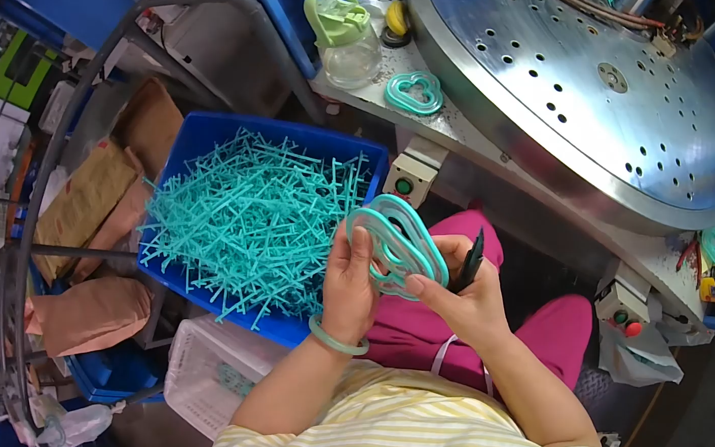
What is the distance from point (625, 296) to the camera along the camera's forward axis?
45.8cm

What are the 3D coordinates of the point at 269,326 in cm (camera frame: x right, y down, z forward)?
(-24.6, 27.7, 80.1)

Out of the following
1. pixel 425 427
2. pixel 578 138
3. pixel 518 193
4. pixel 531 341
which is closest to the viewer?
pixel 425 427

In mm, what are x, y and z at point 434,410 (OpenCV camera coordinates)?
(77, 191, 270)

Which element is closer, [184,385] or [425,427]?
[425,427]

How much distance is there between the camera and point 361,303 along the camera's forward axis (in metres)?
0.315

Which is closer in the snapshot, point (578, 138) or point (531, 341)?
point (578, 138)

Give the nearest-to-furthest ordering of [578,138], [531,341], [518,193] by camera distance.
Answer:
1. [578,138]
2. [531,341]
3. [518,193]

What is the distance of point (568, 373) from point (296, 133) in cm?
92.7

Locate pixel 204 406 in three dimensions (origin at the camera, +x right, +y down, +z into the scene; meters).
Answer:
(-0.621, 0.689, 0.957)

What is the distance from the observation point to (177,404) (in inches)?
32.99

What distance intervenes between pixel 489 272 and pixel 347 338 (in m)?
0.162

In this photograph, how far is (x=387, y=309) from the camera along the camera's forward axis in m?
0.526

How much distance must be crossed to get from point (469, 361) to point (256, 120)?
88.8 cm

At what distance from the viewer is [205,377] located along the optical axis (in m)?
1.011

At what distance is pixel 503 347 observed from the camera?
0.868 ft

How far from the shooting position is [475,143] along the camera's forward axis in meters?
0.539

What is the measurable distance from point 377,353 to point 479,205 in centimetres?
38.7

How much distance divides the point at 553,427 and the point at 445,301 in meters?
0.219

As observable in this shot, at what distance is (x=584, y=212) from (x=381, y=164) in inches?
18.40

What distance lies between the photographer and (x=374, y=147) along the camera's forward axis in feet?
2.432

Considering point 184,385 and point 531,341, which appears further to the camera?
point 184,385

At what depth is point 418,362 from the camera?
38.6 cm
